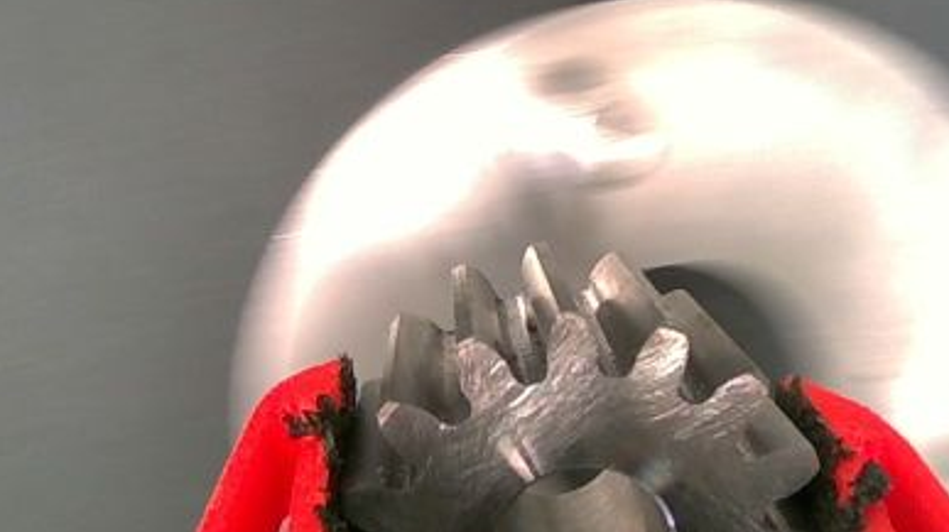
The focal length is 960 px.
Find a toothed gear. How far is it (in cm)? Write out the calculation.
Position in the image: (560, 388)
Opposite edges: (349, 480), (786, 523)
Size in pixels = √((786 − 349)² + (523 − 480)²) = 439 px
Physical size ≈ 3.7 cm
Depth = focal length × physical size ÷ size in pixels = 960 × 3.7 ÷ 439 = 8.1 cm
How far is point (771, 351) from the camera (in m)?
0.162
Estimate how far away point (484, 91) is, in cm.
14.8
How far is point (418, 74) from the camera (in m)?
0.148
